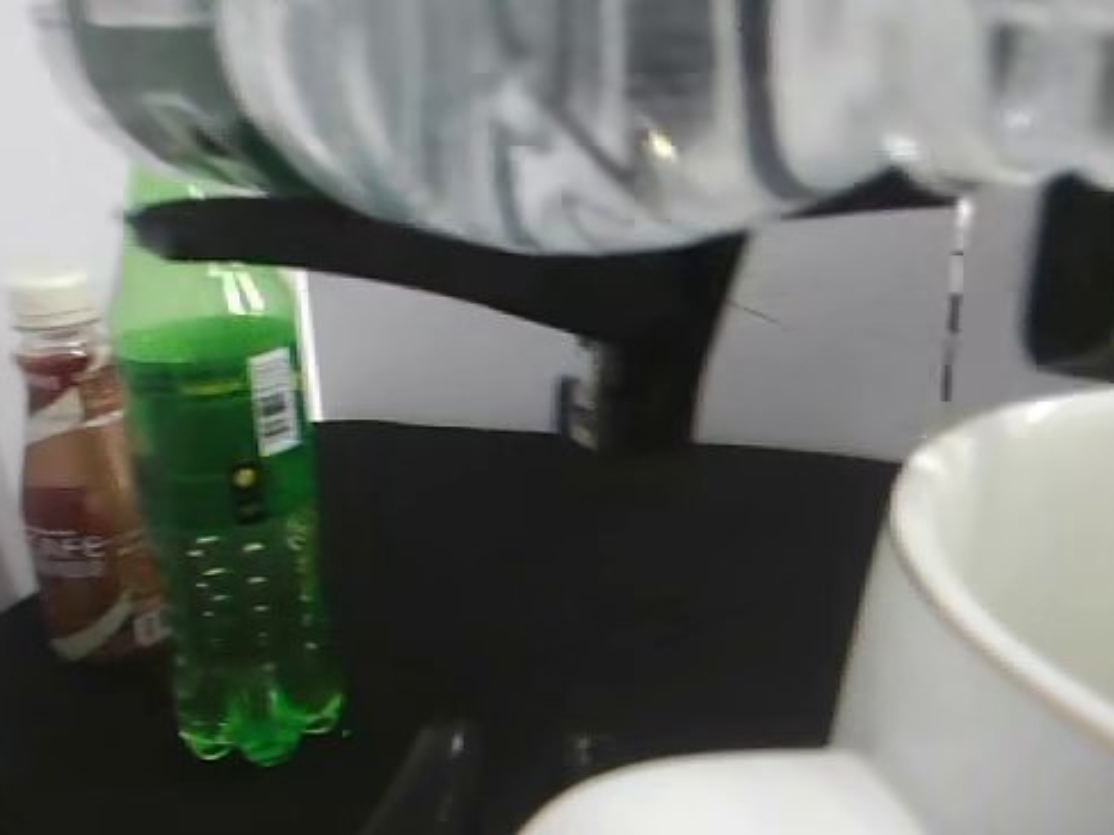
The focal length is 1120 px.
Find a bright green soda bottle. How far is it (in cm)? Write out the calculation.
Position in the image: (202, 329)
Opposite edges: (145, 511), (314, 487)
Apparent size = sqrt((314 - 145)^2 + (511 - 487)^2) = 171 px
Physical size ≈ 5.6 cm
Depth = focal length * physical size / apparent size = 1120 * 5.6 / 171 = 36.7 cm
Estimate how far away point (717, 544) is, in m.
0.553
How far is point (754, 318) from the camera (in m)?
0.666
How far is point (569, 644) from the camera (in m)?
0.472
